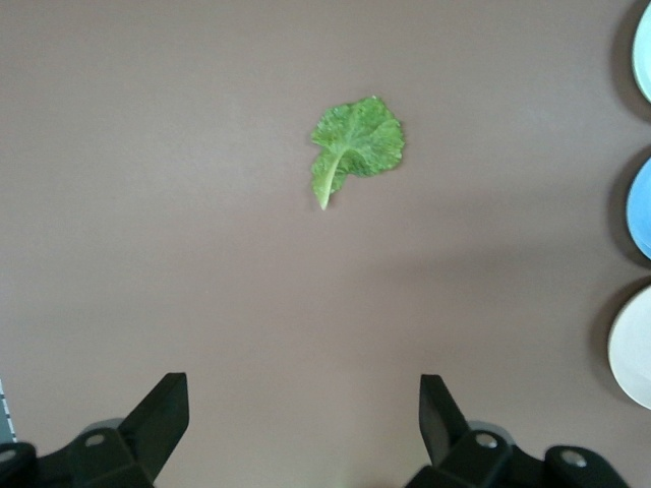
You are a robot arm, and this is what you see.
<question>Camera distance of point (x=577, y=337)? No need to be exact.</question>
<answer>approx. 61 centimetres</answer>
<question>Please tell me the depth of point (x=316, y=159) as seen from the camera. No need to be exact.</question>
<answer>approx. 59 centimetres</answer>
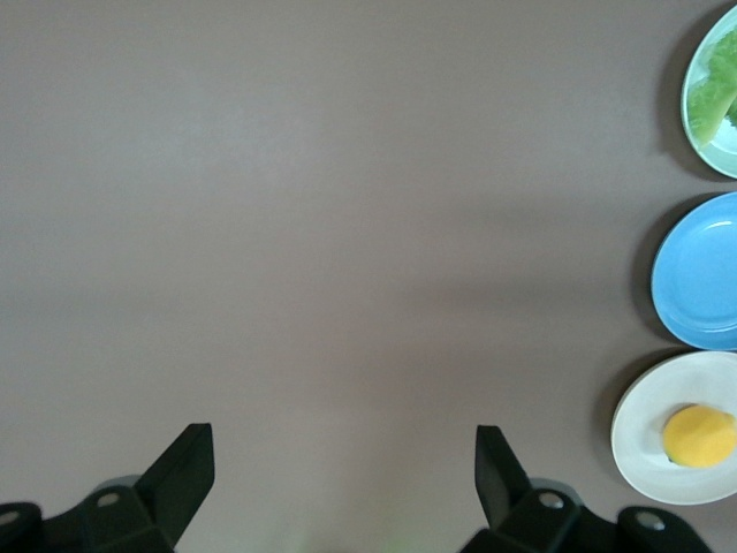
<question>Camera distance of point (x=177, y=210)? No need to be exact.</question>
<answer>approx. 54 centimetres</answer>
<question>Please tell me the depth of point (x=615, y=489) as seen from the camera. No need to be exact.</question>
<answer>approx. 63 centimetres</answer>
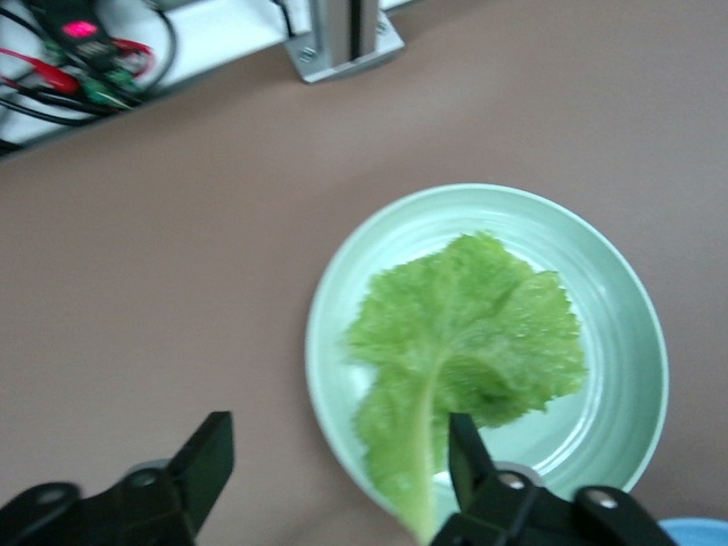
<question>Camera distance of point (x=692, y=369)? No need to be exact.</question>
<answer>approx. 27 centimetres</answer>
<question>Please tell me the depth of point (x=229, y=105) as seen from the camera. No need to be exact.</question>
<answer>approx. 31 centimetres</answer>
